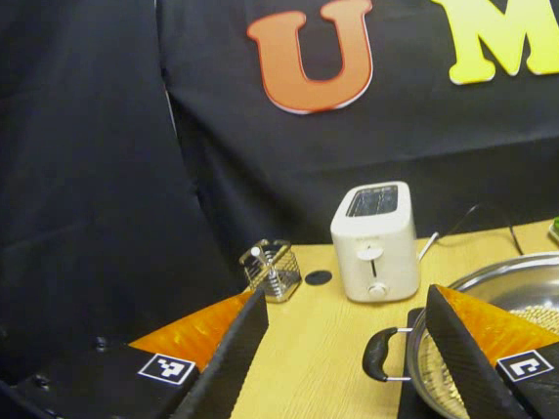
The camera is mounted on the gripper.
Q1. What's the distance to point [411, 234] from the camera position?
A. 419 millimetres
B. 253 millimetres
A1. A

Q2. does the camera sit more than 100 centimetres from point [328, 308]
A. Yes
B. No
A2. B

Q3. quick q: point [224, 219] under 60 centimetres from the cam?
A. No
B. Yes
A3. A

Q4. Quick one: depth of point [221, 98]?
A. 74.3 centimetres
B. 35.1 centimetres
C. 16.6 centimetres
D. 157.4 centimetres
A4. A

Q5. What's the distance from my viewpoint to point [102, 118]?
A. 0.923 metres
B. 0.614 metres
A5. B

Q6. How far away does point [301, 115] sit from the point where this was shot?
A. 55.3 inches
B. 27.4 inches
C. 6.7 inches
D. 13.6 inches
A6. B

